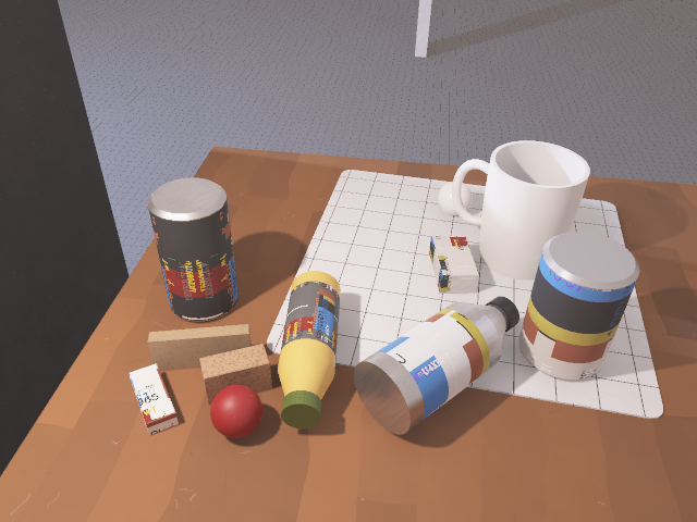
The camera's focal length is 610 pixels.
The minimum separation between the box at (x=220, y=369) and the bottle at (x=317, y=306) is 0.6 centimeters.
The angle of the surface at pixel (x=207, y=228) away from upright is 0°.
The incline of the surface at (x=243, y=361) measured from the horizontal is 1°.
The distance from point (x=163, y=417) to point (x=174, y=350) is 6.3 centimeters.
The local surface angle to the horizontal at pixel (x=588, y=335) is 90°.
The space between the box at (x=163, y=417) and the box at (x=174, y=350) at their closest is 0.4 centimeters.
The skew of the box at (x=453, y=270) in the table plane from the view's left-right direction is 87°.
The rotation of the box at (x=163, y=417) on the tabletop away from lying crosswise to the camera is 62°.
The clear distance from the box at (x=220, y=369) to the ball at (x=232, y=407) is 0.9 centimeters.
